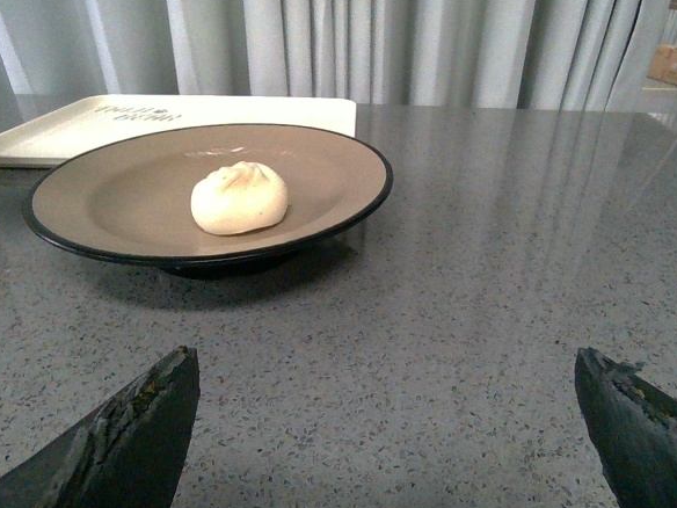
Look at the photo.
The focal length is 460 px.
1. Work out how far the point at column 72, row 309 is from the camera's viewpoint. Answer in centimetres. Leave out the unit.
25.0
2. Which sits closer to the camera, the point at column 225, row 22 or the point at column 284, row 270, in this frame?
point at column 284, row 270
3. I'd like the distance from the camera to the point at column 279, row 324. Answer in centimetres. Leave out the unit.
24.0
4. How much distance lies between the point at column 177, row 227 and the point at column 567, row 472, point to point (centimetres)? Leave out the unit.
25.7
5. For the log: distance between the point at column 368, row 300 and the point at column 72, row 309 (centimetres)? Leave out the unit.
16.2
6. Distance of the point at column 177, row 227 from camera < 76 centimetres? Answer yes or no.
yes
7. The point at column 368, row 300 or the point at column 567, row 472, which one's closer?
point at column 567, row 472
8. Distance from the point at column 284, row 270 to the point at column 225, row 22 (centimetres)? Leave out the unit.
53.5
